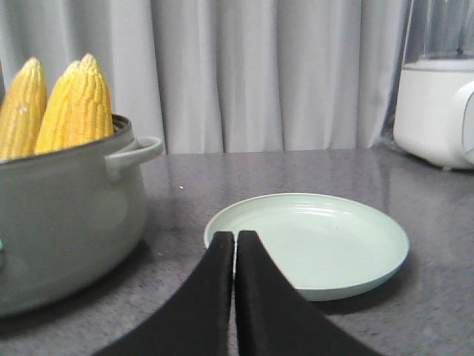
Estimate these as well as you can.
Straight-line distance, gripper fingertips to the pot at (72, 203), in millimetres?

The distance from the fingertips to the pot at (72, 203) is 223 mm.

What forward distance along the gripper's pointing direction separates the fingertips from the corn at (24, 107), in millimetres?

Looking down the gripper's axis, the fingertips are behind the corn at (24, 107) by 320 mm.

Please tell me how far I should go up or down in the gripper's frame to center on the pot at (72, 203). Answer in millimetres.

In gripper coordinates, the vertical correction needed to align with the pot at (72, 203) is 65 mm down.

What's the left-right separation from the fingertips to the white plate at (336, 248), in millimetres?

Measured left/right from the fingertips, the white plate at (336, 248) sits 105 mm right.

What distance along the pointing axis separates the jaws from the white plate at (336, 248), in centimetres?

Looking down the gripper's axis, the fingertips are behind the white plate at (336, 248) by 22.1 cm.

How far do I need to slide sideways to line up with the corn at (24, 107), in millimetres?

In the left-right direction, the corn at (24, 107) is displaced from the claw by 240 mm left.

